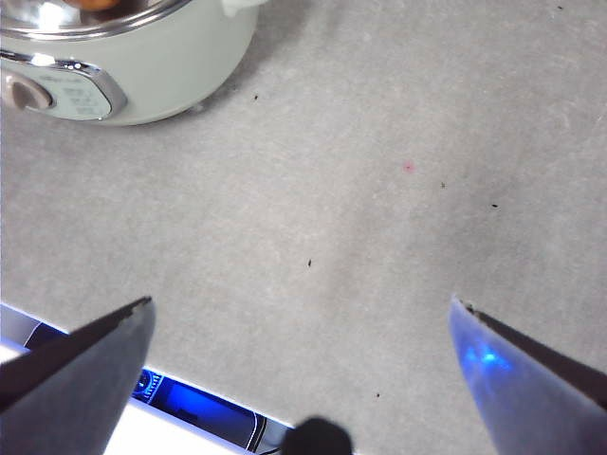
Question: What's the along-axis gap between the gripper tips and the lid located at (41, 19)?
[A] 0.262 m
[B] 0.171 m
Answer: B

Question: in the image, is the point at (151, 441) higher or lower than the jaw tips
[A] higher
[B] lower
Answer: B

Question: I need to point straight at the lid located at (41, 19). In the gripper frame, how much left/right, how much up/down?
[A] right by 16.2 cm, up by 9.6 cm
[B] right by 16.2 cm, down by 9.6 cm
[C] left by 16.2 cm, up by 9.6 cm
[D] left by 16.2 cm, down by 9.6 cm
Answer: C

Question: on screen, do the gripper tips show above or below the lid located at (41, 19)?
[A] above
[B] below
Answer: B

